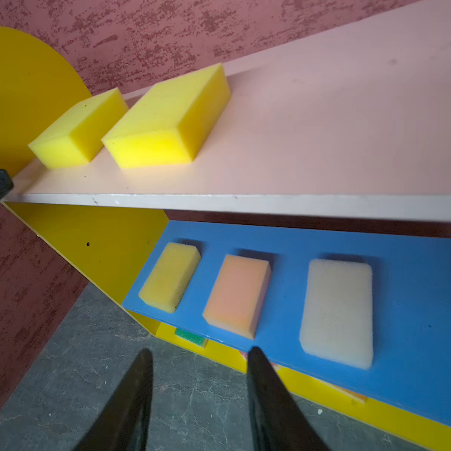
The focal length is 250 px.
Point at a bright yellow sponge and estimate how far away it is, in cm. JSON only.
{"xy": [166, 284], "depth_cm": 42.4}
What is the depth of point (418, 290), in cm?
29.9
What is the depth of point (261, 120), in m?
0.170
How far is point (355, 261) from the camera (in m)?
0.349
